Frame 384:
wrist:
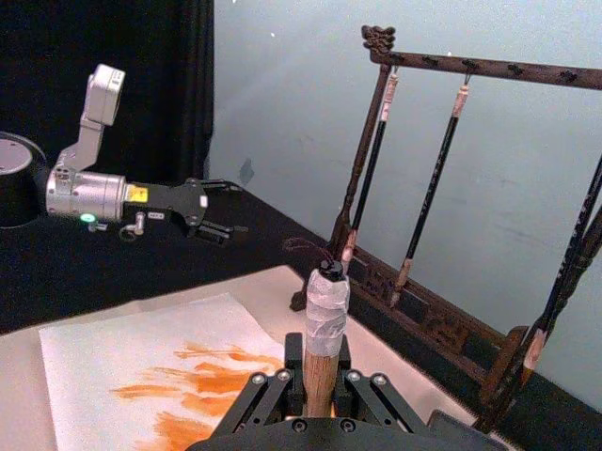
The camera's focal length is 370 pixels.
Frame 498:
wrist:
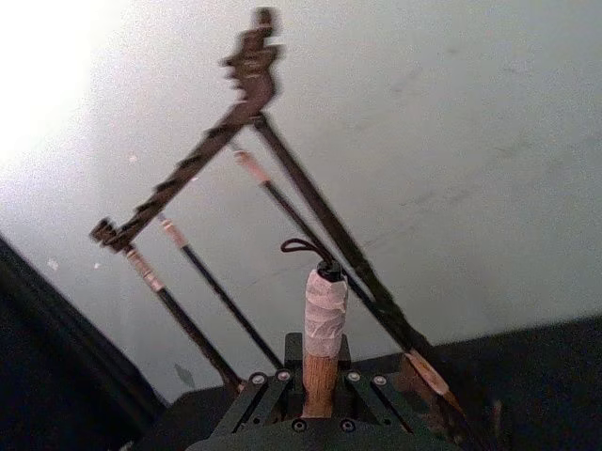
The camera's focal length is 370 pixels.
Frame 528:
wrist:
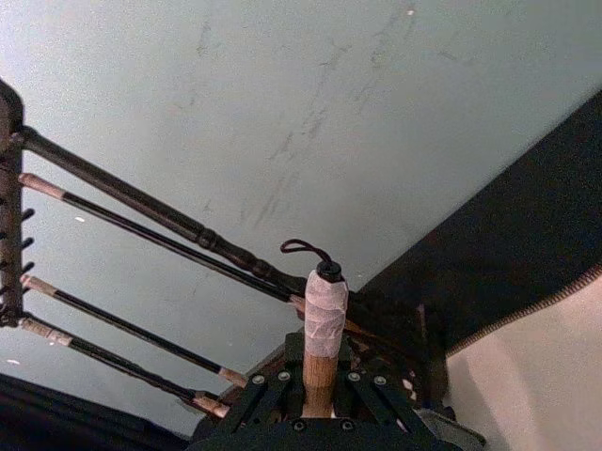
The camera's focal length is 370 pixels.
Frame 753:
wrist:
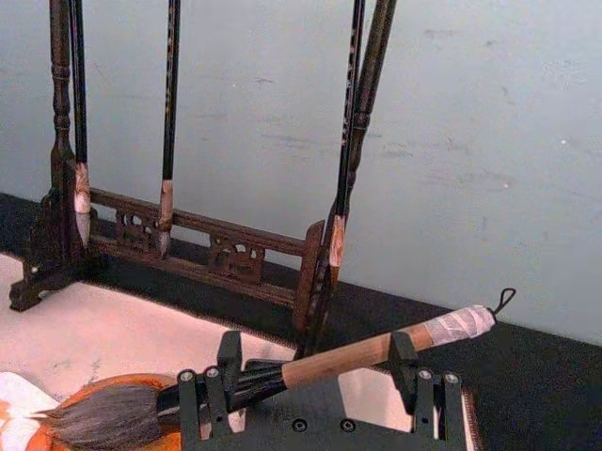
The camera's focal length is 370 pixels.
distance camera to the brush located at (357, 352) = 19.9 cm
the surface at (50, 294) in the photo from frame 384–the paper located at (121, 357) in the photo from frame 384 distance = 15.9 cm
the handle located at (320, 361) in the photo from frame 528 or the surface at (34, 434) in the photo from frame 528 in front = the handle located at (320, 361) in the photo from frame 528
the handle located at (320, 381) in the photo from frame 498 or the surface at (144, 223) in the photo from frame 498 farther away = the surface at (144, 223) in the photo from frame 498
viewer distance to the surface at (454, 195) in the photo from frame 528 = 37.2 cm
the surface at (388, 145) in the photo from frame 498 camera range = 37.2 cm
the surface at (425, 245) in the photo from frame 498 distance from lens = 41.0 cm
